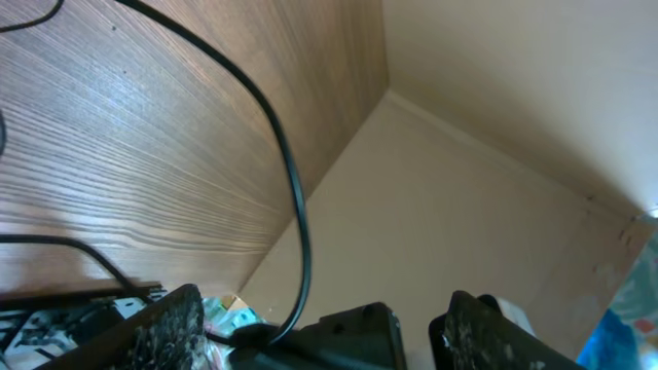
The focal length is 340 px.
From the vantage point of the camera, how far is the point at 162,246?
57.1cm

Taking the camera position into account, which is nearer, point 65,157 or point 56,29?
point 56,29

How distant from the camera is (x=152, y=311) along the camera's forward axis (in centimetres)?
7.3

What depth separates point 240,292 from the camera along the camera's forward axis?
99.8 centimetres

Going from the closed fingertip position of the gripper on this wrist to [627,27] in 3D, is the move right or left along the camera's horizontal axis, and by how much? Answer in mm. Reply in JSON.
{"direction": "right", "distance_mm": 396}

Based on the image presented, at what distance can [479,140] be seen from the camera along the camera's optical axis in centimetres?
94.5

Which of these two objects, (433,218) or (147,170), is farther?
(433,218)

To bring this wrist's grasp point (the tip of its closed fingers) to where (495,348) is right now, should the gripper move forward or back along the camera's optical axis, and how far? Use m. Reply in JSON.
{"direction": "back", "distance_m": 0.024}

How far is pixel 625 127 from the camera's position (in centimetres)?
59.1

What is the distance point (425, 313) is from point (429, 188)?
342 millimetres

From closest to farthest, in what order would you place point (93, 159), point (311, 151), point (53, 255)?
point (93, 159)
point (53, 255)
point (311, 151)

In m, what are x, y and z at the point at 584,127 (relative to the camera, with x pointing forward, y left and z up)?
(0.655, -0.505, 0.116)

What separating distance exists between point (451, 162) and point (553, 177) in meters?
0.261

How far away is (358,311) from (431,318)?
789mm

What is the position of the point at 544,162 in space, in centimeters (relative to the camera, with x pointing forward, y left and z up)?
(85.1, -55.2, 6.0)

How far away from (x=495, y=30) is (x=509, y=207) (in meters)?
0.502

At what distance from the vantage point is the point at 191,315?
0.090 metres

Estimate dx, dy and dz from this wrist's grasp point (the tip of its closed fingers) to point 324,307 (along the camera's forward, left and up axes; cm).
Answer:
(84.6, 1.5, -31.0)

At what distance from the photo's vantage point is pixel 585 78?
551 millimetres

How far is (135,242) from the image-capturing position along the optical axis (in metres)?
0.512

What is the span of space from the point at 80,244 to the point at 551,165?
0.988m

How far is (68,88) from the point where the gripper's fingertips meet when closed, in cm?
35.7

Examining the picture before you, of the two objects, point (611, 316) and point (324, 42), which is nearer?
point (324, 42)

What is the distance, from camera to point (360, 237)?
96.1 cm

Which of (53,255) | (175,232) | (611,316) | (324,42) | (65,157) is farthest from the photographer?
(611,316)

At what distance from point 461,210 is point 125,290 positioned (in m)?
0.805

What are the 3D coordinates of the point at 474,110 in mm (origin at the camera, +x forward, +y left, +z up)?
(844, -367, 192)
